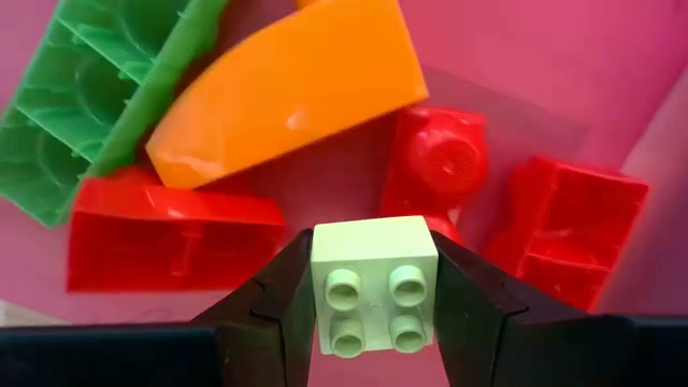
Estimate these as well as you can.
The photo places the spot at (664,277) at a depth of 0.159 m.
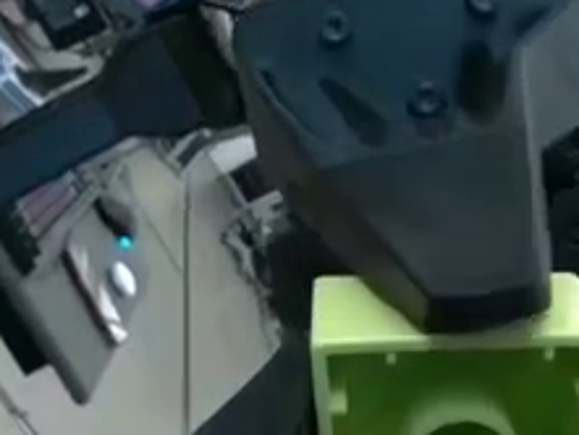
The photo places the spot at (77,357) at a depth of 1.037 m.
